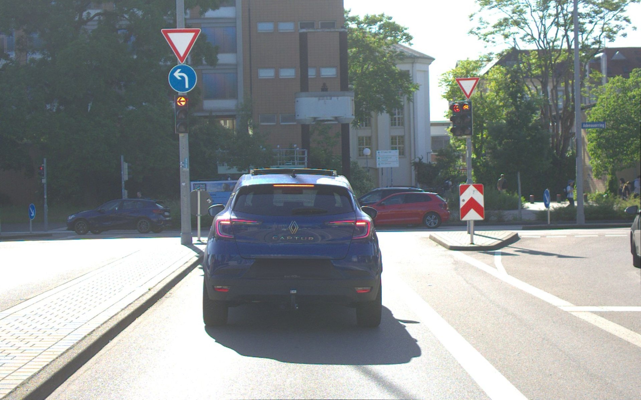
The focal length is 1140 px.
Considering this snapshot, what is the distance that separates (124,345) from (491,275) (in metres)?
9.10

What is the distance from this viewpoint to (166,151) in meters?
63.4

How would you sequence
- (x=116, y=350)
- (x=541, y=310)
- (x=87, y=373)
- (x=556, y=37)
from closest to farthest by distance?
(x=87, y=373)
(x=116, y=350)
(x=541, y=310)
(x=556, y=37)

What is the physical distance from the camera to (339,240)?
1090 cm

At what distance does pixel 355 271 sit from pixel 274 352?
1237mm

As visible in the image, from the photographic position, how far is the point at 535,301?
14.3m

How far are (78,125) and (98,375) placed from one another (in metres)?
54.1

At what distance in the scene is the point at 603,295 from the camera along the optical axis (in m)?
15.1

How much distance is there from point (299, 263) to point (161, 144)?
55.9m

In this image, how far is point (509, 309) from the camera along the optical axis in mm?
13468

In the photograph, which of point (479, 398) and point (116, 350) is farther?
point (116, 350)

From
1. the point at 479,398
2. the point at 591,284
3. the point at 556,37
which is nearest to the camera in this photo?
the point at 479,398

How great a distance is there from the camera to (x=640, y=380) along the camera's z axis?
8684 mm

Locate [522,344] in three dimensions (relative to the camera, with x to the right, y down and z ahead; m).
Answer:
(1.91, 1.38, 10.68)

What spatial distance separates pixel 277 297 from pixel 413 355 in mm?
1487

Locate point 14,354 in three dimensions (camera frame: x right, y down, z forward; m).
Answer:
(-2.41, 1.25, 9.10)

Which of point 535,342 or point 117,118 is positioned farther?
point 117,118

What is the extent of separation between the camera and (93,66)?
6046 cm

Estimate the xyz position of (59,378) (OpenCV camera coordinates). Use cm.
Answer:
(-181, 128, 801)

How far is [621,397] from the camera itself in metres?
8.09

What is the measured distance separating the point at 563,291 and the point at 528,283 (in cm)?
119

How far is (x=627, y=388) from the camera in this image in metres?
8.46

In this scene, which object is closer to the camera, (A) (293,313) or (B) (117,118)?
(A) (293,313)
